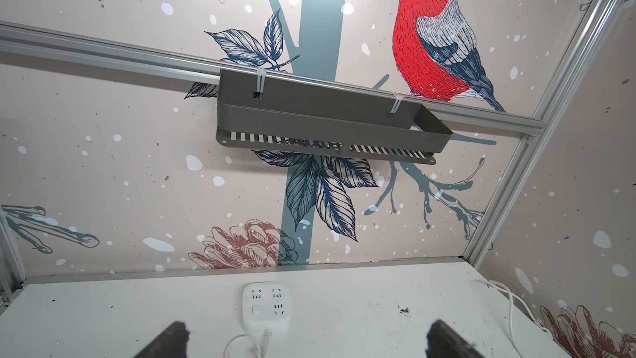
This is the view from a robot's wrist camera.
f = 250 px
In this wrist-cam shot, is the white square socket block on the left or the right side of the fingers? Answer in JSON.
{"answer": "left"}
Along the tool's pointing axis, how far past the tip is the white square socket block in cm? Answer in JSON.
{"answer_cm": 28.1}
